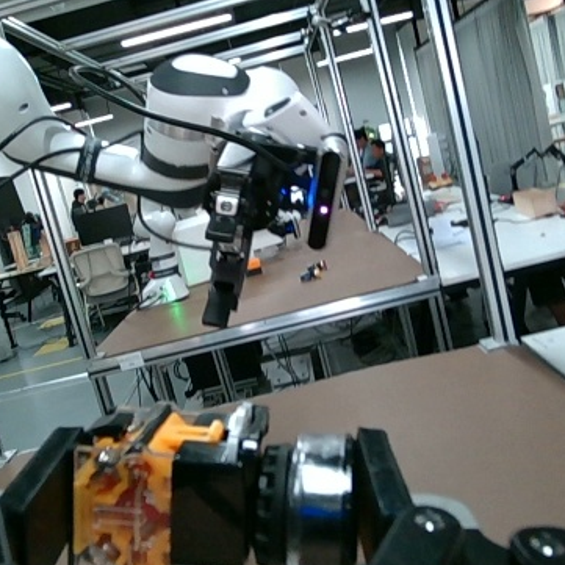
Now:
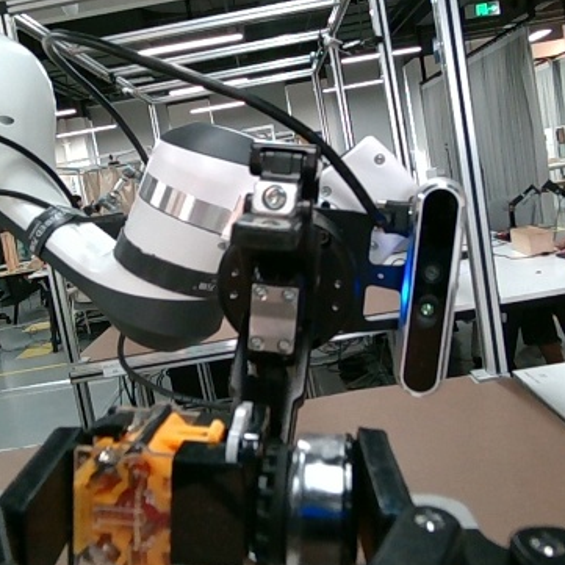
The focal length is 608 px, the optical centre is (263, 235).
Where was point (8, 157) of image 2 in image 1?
moved
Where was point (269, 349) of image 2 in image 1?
moved
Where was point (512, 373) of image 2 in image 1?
[520, 340]
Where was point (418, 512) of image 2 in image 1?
on the gripper
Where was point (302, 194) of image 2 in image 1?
moved
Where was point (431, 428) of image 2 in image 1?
[443, 400]
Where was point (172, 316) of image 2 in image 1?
moved
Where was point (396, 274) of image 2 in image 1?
moved
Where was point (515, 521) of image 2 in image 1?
[528, 488]
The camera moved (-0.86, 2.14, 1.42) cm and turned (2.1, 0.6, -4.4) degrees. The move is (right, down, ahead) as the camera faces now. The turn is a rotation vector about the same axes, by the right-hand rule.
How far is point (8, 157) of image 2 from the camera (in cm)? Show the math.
Match in image 1: it moved, so can't triangulate
Depth by eye ~ 46.3 cm
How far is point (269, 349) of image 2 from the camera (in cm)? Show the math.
Match in image 1: it moved, so can't triangulate
Depth by eye ~ 24.3 cm
